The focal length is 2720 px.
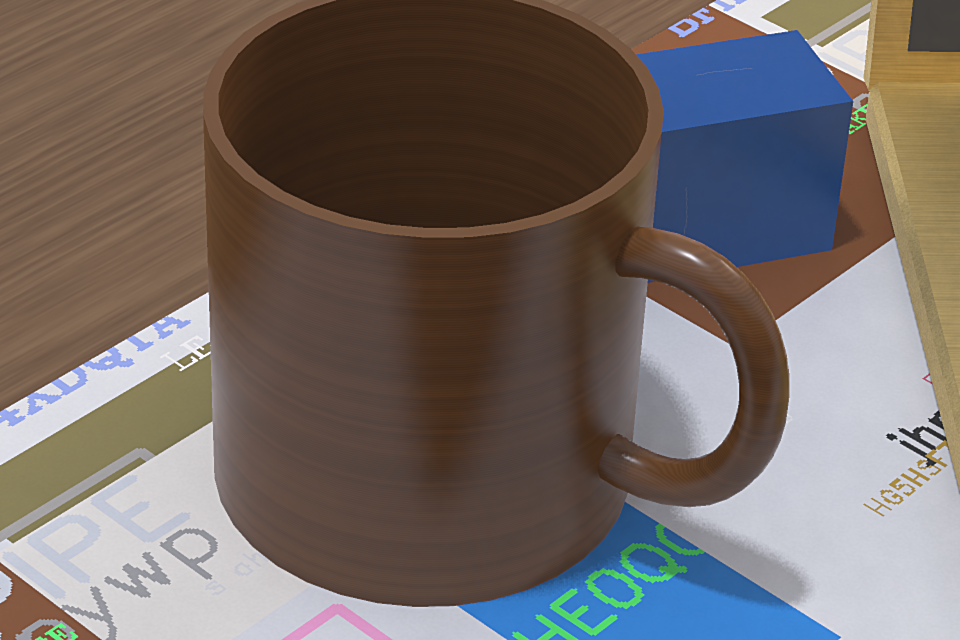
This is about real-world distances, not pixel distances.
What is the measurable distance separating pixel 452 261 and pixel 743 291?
5.7 cm

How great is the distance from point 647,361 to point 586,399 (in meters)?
0.085

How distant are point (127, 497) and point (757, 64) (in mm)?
184

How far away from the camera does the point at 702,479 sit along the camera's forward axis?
1.786ft

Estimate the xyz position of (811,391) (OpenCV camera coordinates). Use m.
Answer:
(0.075, 0.016, 0.617)

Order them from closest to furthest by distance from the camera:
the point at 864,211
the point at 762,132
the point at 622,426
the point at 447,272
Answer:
the point at 447,272 < the point at 622,426 < the point at 762,132 < the point at 864,211

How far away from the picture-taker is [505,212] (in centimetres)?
59.9

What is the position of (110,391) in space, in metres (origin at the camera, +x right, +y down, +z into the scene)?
(-0.083, 0.016, 0.608)

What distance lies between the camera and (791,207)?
0.647 metres

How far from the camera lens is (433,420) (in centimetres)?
52.6

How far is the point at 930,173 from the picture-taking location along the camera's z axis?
666 mm

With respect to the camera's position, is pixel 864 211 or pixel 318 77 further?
pixel 864 211

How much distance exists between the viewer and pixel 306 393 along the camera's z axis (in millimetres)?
530

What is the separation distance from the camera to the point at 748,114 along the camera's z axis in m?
0.627

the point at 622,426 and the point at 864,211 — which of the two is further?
the point at 864,211

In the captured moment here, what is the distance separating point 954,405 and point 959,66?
13.1 cm

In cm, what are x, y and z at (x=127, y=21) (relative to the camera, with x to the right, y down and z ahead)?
(-28.0, -23.7, 216.1)

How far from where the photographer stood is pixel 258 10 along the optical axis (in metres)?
2.182

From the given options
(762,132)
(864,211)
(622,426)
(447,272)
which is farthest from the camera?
(864,211)

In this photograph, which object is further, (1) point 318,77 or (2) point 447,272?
(1) point 318,77

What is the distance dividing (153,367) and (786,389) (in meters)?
0.160

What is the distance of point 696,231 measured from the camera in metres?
0.642
